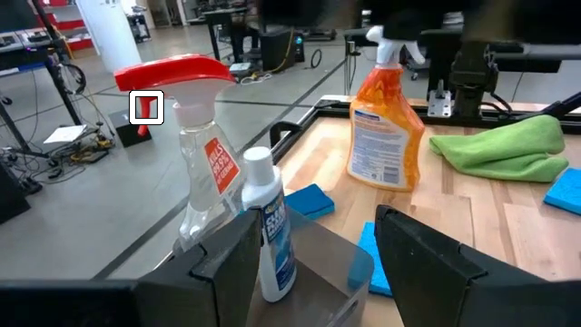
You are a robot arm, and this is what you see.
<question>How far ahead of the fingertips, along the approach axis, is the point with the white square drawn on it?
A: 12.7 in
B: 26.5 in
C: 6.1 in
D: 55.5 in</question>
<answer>C</answer>
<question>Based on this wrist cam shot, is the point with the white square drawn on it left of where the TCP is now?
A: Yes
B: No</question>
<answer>A</answer>
